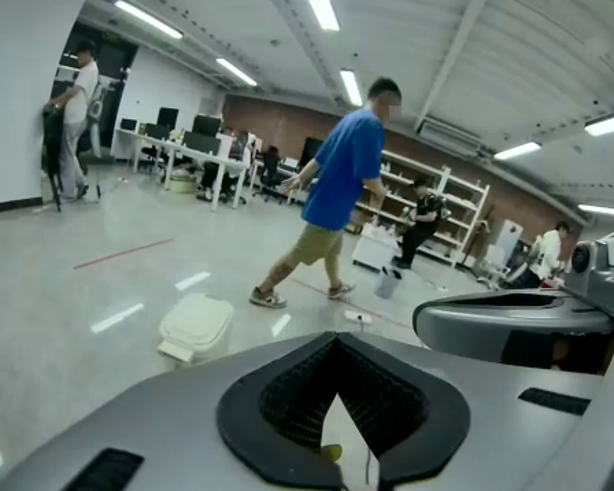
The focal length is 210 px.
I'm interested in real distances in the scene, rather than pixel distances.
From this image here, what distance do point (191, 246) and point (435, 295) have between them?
2811mm

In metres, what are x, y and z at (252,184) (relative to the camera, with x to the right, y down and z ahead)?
(-1.477, -1.631, 5.424)

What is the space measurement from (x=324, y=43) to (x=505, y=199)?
5080mm

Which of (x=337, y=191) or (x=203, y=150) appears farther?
(x=203, y=150)

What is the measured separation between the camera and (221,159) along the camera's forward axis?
256.4cm

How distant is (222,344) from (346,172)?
988 millimetres

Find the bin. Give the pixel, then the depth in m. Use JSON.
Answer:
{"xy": [195, 327], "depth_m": 0.629}

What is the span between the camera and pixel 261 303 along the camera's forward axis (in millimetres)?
1397

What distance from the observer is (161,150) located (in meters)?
3.83

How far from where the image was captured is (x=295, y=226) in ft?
10.88

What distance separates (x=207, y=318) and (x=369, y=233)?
221.1cm

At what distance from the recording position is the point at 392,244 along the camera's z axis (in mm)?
2412

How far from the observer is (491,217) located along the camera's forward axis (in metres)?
3.81

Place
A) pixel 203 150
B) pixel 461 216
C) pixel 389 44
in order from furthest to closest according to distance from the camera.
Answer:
pixel 461 216
pixel 203 150
pixel 389 44

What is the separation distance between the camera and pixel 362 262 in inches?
98.99

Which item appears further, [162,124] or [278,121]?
[278,121]

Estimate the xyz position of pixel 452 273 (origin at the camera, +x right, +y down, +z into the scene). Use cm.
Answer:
(289.9, 60.2, 356.7)

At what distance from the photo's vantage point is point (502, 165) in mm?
3408
